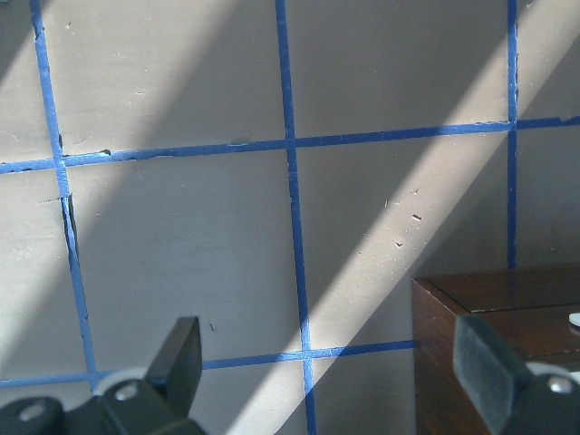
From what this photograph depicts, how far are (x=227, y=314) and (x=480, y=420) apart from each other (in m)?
0.26

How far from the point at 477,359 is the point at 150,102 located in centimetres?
39.8

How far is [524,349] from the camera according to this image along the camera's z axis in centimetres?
30.0

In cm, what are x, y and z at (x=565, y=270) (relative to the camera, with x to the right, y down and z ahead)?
(28.5, 5.7, 44.8)

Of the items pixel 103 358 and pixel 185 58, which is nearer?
pixel 185 58

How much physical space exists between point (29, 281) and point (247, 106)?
0.968ft

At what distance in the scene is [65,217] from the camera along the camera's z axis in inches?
17.25

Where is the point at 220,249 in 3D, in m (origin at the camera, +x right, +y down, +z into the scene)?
(-0.082, 0.035, 0.452)

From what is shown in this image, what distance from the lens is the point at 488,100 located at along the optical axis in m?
0.44

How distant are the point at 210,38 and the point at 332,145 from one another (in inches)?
6.36

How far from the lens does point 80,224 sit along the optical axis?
44.0cm

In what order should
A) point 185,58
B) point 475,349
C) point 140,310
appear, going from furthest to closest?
point 140,310
point 185,58
point 475,349

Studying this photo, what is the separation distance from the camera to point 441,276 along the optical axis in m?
0.47

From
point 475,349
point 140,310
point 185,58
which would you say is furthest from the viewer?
point 140,310

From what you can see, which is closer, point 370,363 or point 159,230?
point 159,230

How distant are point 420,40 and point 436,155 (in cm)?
11.9

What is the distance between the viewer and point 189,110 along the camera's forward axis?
430 mm

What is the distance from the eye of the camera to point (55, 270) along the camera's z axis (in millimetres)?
446

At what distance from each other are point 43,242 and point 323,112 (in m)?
0.32

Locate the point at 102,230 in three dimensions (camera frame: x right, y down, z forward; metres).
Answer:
(-0.203, 0.015, 0.443)

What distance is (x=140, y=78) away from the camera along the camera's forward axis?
423 mm

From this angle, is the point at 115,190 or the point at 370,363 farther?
the point at 370,363

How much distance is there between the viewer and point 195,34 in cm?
42.0
